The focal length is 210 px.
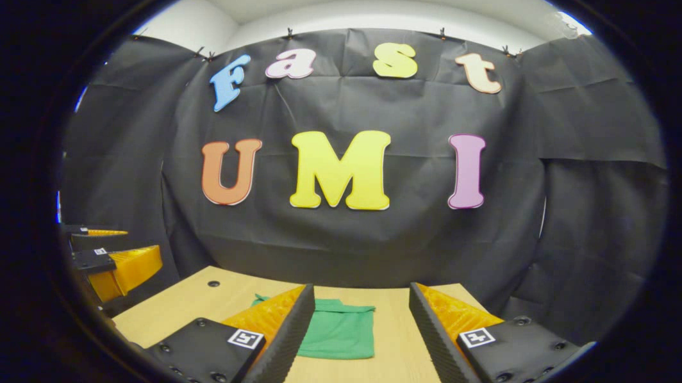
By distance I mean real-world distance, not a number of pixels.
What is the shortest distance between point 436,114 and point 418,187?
33.7 centimetres

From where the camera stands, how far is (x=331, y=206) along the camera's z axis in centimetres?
71.5

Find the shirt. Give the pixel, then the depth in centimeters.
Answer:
[339,334], 42.9 centimeters

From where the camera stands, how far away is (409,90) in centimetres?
67.6

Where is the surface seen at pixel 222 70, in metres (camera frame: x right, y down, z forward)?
(-0.630, -0.711, 0.725)

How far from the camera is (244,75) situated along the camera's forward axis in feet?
2.35

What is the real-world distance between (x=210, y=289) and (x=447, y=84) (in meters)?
1.33

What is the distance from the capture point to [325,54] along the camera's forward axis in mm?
708

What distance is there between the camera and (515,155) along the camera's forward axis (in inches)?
23.70

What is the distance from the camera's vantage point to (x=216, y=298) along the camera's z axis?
1.765 ft

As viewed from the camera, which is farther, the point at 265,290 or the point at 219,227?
the point at 219,227

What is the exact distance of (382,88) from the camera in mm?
688

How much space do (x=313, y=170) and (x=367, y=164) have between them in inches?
7.63

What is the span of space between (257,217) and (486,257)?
95.0 centimetres

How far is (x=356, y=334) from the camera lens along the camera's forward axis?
17.04 inches

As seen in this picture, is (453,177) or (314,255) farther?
(314,255)

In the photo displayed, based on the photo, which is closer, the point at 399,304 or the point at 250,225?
the point at 399,304

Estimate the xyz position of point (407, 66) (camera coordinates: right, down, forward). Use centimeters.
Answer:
(26.4, -60.4, 67.2)
